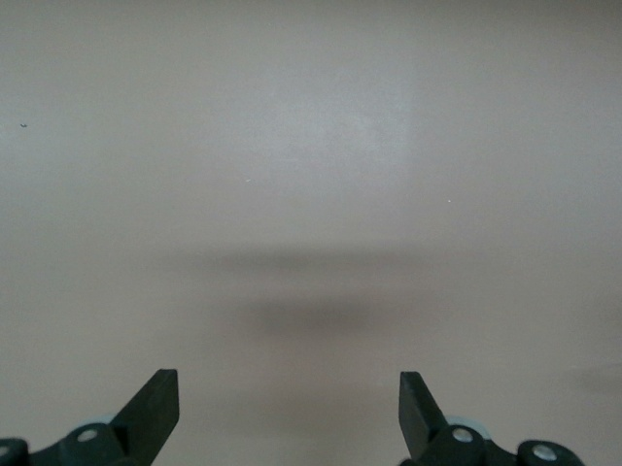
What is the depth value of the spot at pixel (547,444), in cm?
Roughly 9.7 centimetres.
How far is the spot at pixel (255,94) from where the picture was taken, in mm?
Roughly 499 millimetres.
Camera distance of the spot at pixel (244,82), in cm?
Roughly 49.7 centimetres.
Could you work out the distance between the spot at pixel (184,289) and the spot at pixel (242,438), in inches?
Roughly 9.7 inches.
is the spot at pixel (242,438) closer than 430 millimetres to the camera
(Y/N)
N.
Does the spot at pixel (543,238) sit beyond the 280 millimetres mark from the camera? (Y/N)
Y.
